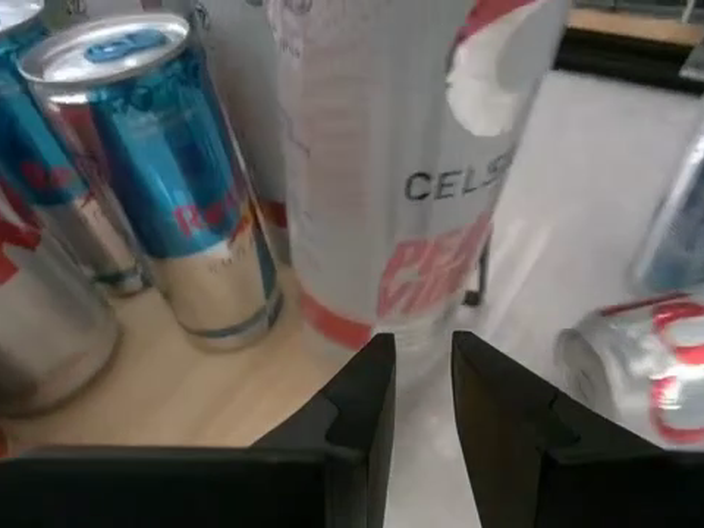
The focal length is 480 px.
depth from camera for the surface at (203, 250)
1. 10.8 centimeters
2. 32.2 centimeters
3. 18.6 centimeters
3
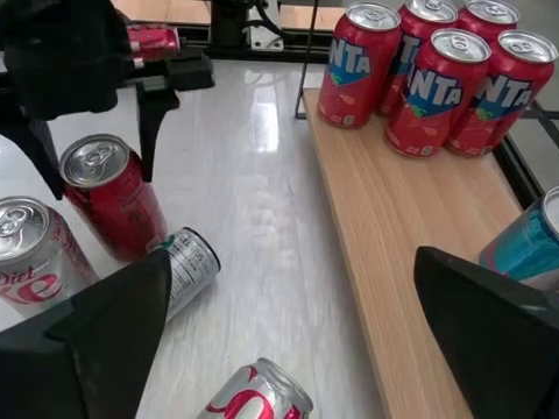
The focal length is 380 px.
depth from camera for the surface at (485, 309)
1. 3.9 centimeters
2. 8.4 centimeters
2
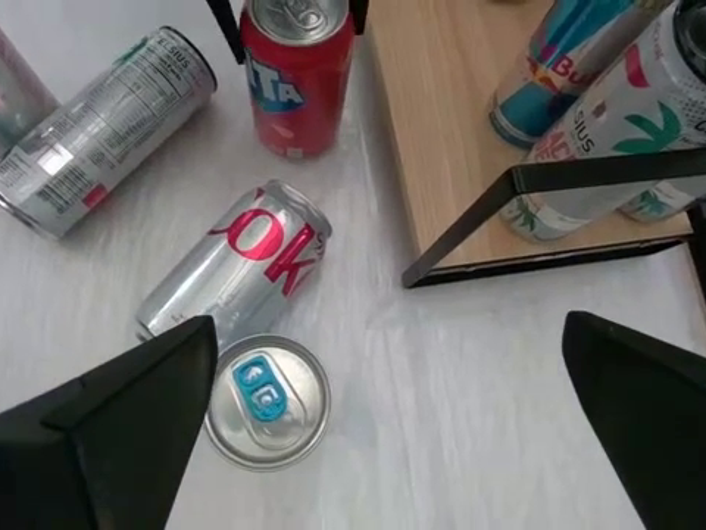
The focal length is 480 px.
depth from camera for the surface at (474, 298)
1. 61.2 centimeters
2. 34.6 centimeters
2
